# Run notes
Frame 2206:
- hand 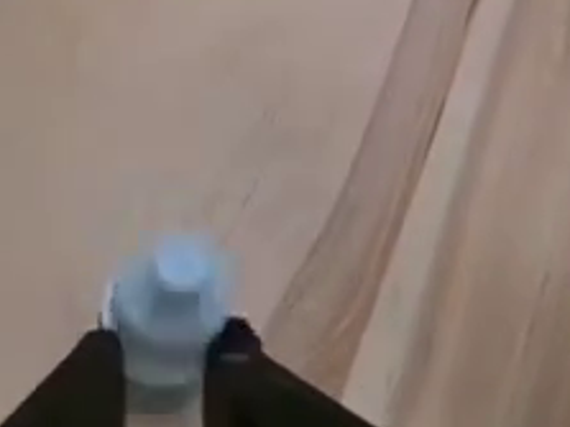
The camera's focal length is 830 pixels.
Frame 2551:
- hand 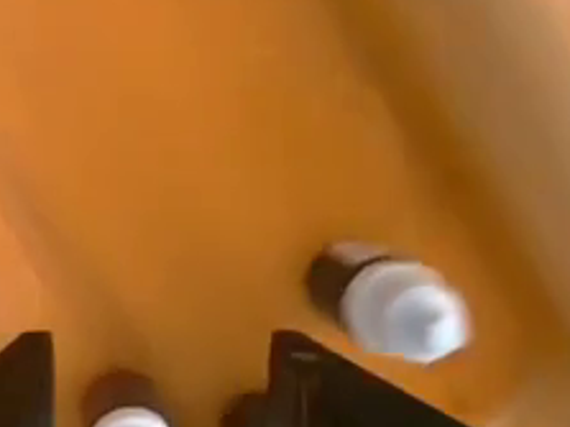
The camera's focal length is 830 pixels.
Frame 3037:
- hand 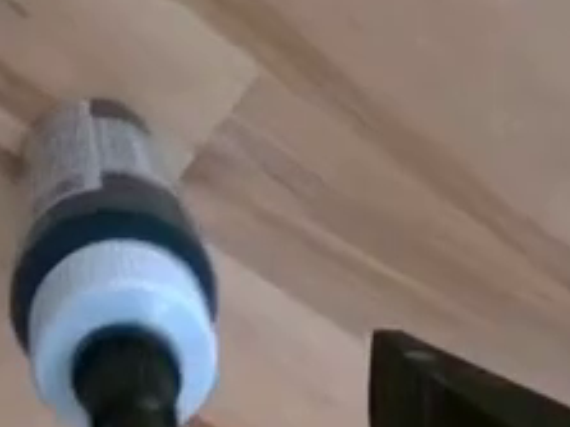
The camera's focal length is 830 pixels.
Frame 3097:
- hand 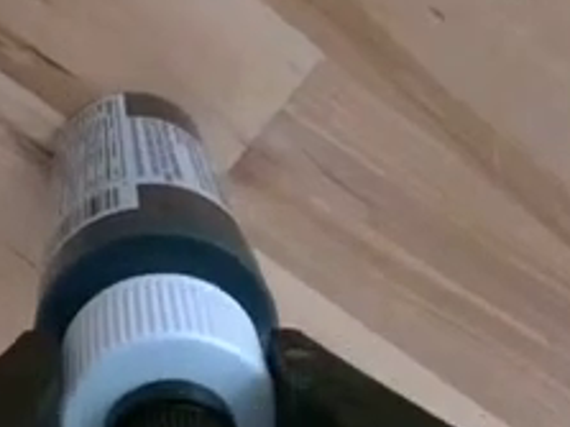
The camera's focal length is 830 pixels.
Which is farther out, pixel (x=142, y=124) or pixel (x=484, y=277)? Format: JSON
{"value": "pixel (x=484, y=277)"}
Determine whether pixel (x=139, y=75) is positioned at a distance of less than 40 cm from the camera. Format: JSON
{"value": true}
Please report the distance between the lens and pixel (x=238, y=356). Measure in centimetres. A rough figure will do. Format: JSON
{"value_cm": 10}
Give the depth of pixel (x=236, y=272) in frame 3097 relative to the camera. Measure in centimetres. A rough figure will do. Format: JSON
{"value_cm": 11}
